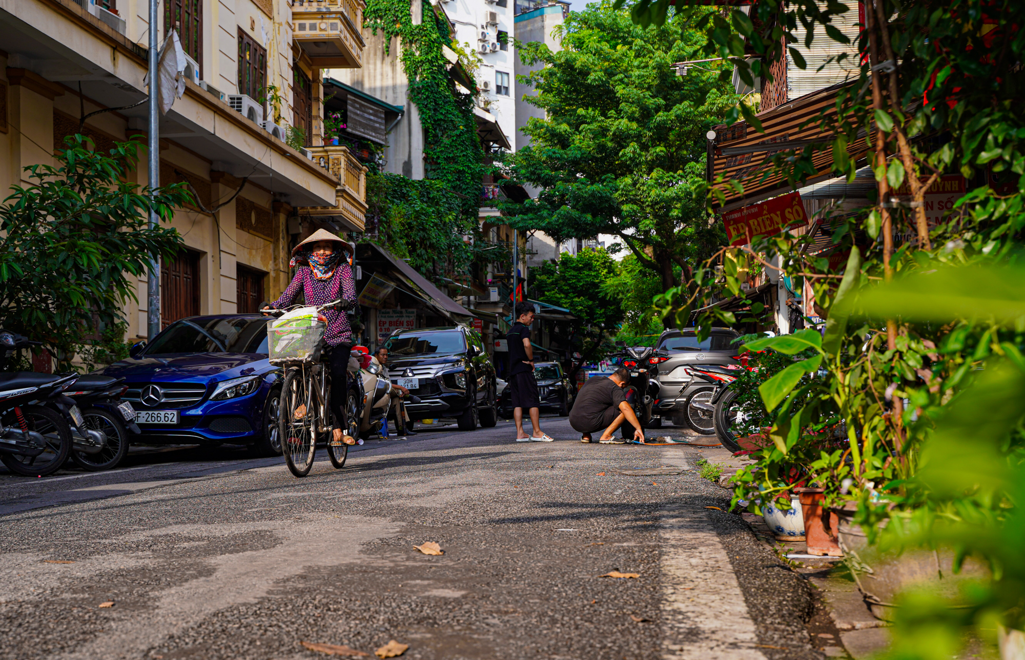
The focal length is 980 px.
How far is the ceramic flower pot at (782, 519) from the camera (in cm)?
433.2
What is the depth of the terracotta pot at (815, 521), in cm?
389.1
